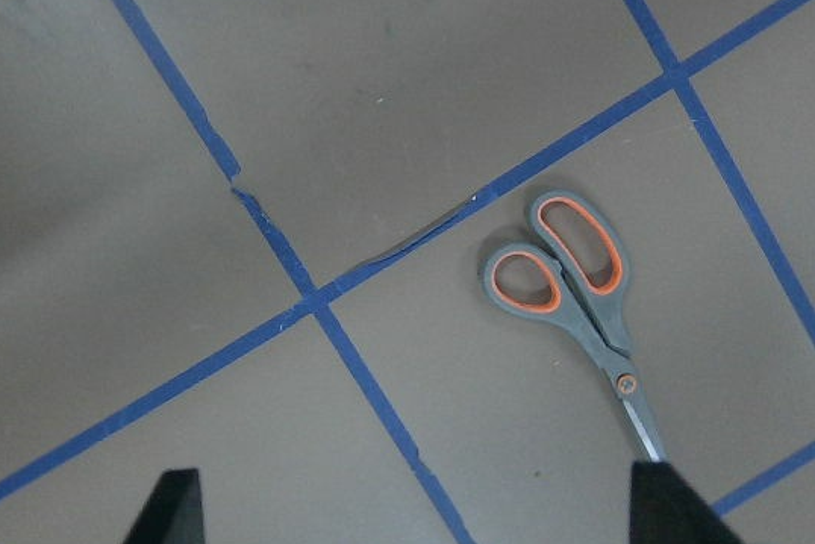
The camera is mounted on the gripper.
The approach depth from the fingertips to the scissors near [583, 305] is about 24cm.
